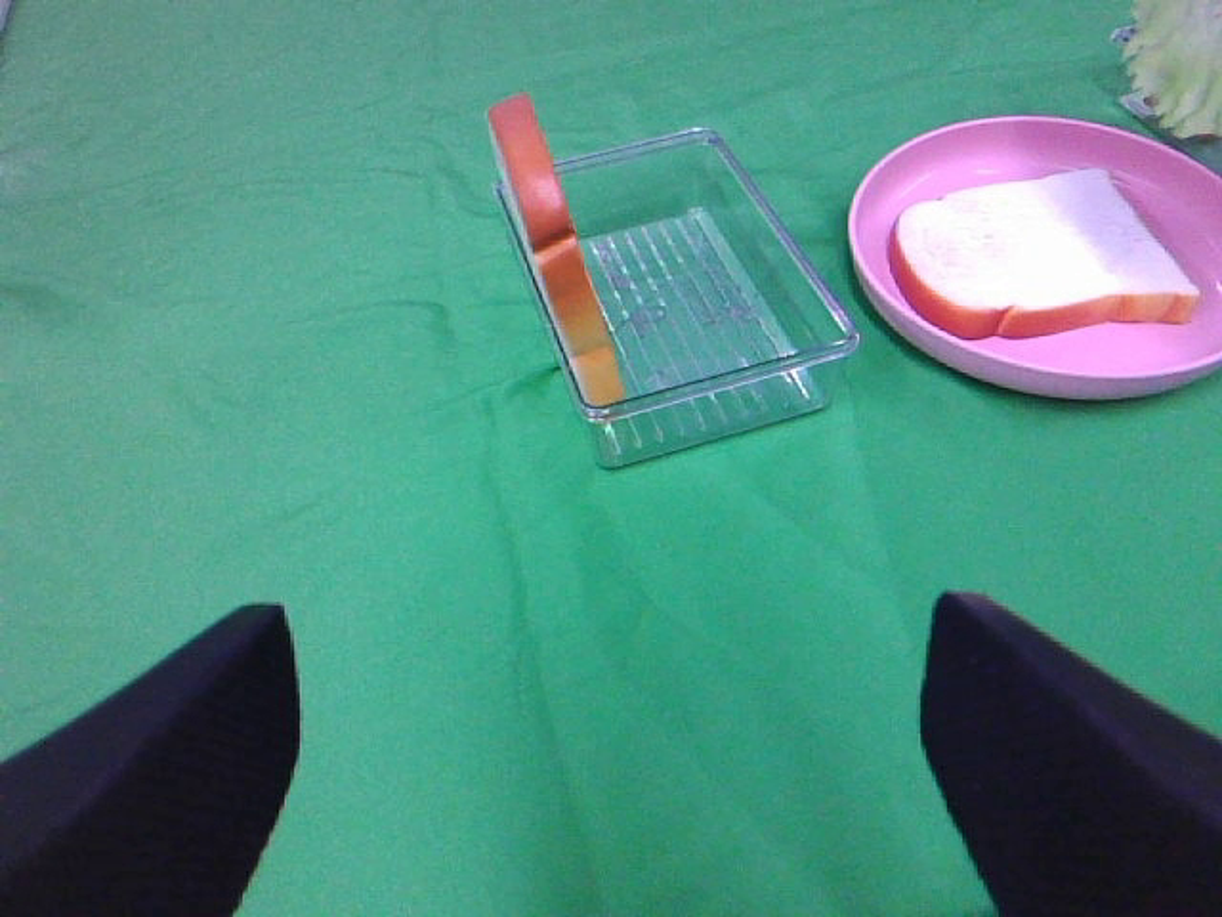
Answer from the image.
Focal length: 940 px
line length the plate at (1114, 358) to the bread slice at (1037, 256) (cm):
7
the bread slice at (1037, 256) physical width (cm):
14
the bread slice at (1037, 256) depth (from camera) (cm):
49
